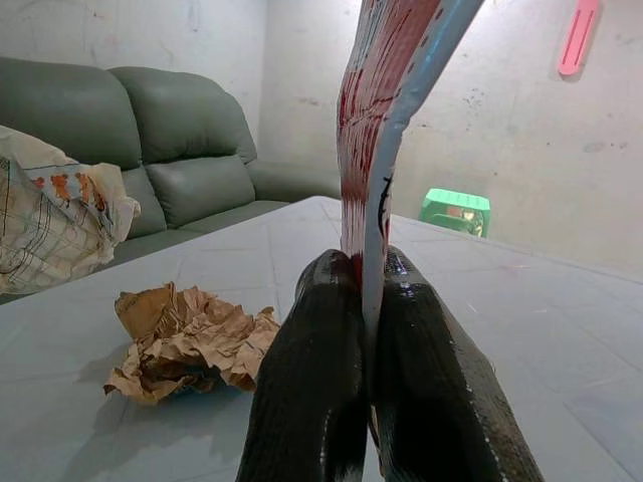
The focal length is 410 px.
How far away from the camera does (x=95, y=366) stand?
312 millimetres

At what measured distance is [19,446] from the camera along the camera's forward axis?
241 mm

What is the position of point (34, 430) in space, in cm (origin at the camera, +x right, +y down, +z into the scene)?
(-17.6, 11.9, 25.3)

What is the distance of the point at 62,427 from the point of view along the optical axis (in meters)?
0.26

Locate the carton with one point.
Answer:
(387, 111)

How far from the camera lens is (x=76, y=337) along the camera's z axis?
0.34 meters

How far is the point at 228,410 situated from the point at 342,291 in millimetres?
252

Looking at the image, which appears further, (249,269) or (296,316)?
(249,269)

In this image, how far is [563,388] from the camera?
0.35 m

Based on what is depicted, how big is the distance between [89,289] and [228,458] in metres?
0.26

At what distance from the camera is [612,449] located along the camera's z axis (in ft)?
0.95

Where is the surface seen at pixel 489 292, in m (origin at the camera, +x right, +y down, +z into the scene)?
(0.217, 0.071, 0.523)

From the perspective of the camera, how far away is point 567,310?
1.635 ft

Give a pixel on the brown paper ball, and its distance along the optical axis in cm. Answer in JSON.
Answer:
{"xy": [191, 340], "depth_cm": 30.7}

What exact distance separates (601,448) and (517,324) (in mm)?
171

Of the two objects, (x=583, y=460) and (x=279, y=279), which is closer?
(x=583, y=460)

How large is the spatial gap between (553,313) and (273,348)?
1.683 feet

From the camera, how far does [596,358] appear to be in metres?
0.40

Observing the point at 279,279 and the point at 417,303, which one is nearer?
the point at 417,303
